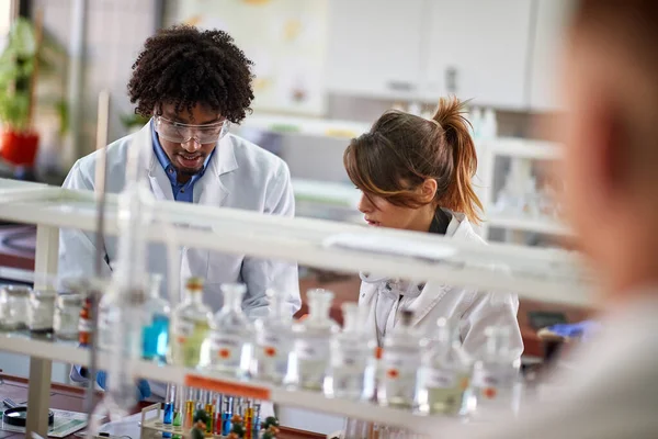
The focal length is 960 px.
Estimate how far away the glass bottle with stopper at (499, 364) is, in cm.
168.9
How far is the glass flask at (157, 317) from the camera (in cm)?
184.6
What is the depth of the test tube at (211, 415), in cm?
216.4
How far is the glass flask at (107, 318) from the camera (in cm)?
190.5
